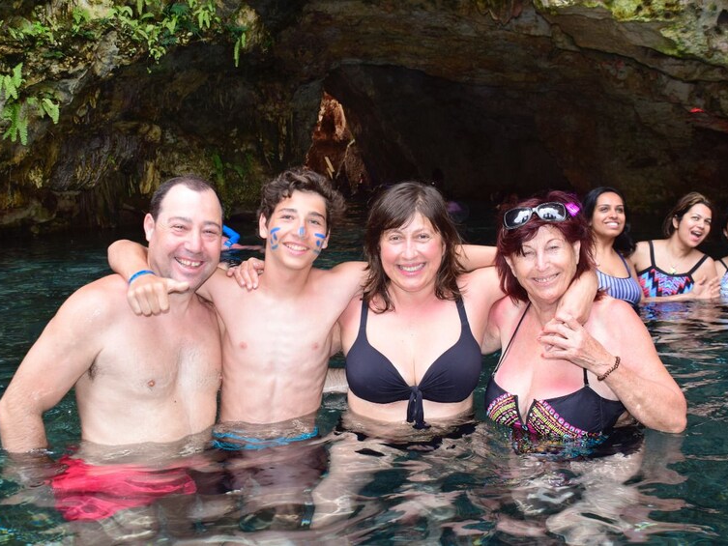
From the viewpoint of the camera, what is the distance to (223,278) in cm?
433

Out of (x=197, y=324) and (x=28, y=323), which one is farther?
(x=28, y=323)

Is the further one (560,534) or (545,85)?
(545,85)

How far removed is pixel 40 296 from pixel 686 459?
7.49m

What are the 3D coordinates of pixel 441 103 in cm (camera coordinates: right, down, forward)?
(232, -507, 2242)

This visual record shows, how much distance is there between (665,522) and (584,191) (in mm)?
17051

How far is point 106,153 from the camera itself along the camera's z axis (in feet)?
44.2

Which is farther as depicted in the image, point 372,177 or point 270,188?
point 372,177

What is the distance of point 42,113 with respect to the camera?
962 centimetres

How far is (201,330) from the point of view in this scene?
13.3 feet

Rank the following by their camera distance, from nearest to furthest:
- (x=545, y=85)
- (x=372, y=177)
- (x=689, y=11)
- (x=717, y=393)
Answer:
1. (x=717, y=393)
2. (x=689, y=11)
3. (x=545, y=85)
4. (x=372, y=177)

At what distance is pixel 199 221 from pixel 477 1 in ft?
29.2

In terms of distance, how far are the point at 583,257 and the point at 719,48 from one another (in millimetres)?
7422

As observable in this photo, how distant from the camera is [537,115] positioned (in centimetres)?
1933

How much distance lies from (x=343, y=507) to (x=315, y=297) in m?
1.25

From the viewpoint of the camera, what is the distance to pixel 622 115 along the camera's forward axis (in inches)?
670

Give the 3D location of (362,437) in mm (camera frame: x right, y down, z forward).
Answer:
(-10, 917, 4184)

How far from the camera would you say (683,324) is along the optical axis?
7.60 m

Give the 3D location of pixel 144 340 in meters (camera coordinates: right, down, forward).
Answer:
(-1.08, 0.33, 3.71)

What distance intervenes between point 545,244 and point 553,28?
8822 mm

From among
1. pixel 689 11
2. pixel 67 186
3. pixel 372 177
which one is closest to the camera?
pixel 689 11

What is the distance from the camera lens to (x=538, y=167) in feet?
74.5

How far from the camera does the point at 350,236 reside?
14.5 m
